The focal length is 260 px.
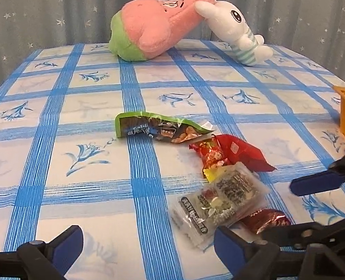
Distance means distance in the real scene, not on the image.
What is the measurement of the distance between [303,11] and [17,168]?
96.6 centimetres

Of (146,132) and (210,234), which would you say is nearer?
(210,234)

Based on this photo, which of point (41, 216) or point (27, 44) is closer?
point (41, 216)

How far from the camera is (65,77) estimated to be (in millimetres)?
429

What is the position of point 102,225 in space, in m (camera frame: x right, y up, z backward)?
(-0.057, -0.069, -0.194)

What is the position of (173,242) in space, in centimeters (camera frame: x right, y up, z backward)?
(0.1, -7.9, -18.9)

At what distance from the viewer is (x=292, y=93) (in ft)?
1.456

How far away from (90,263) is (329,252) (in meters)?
0.158

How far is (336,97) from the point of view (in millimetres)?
461

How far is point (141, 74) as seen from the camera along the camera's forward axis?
445 millimetres

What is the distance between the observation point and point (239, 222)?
0.661ft

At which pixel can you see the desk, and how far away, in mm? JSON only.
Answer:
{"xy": [94, 191], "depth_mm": 225}

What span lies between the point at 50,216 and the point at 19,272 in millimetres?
133

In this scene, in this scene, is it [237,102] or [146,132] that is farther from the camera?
[237,102]

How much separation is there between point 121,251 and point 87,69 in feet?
1.254

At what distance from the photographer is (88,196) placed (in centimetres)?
21.9

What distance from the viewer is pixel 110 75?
0.441 m

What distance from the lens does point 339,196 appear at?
241 mm
